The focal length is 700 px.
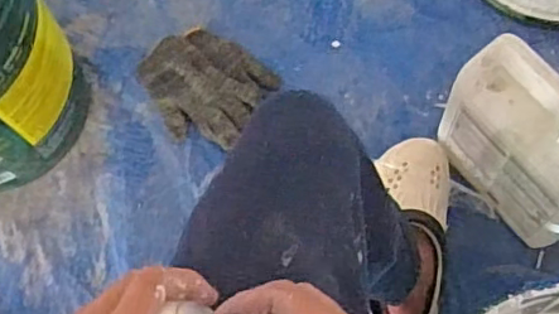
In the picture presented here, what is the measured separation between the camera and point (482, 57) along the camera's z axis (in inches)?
28.84

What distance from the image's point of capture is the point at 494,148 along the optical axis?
0.771 m

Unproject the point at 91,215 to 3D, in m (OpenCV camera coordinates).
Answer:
(-0.249, 0.079, 0.961)

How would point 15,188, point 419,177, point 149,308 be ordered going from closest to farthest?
point 149,308 < point 419,177 < point 15,188

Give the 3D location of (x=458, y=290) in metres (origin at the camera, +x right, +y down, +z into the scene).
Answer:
(0.229, 0.170, 0.870)

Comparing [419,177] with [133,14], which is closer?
[419,177]

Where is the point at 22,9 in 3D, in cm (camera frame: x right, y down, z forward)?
(-26.8, -15.5, 76.9)

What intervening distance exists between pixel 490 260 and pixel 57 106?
1.904 feet

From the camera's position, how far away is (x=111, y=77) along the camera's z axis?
102.4 cm

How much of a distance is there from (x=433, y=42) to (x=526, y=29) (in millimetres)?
143

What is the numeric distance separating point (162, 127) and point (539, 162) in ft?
1.682

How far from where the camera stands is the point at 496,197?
2.788ft

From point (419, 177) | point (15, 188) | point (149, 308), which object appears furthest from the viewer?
point (15, 188)

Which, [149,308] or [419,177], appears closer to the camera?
[149,308]

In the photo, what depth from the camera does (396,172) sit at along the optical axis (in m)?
0.880

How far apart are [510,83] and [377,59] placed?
0.298 meters

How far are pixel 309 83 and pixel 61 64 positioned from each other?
0.326 metres

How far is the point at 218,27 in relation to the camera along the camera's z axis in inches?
40.99

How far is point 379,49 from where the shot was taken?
996 millimetres

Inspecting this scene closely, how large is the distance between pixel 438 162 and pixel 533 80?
0.683ft

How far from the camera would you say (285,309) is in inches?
13.54

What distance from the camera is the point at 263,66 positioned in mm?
990
